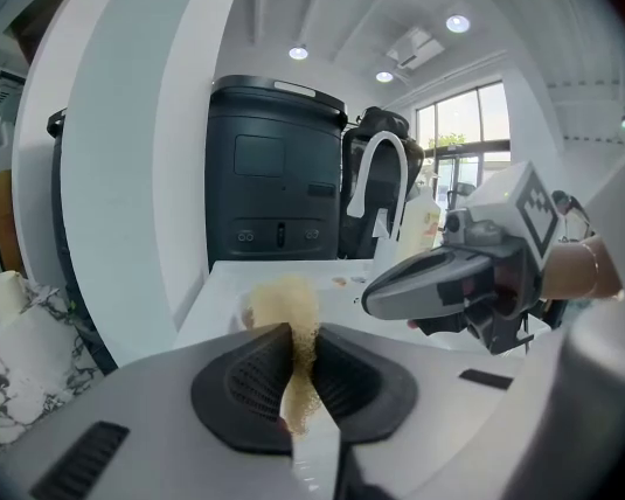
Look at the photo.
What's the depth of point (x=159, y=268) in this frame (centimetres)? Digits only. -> 20.7
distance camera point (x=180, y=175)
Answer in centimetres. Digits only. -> 25.0
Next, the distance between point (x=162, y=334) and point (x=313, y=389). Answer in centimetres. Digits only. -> 30.7
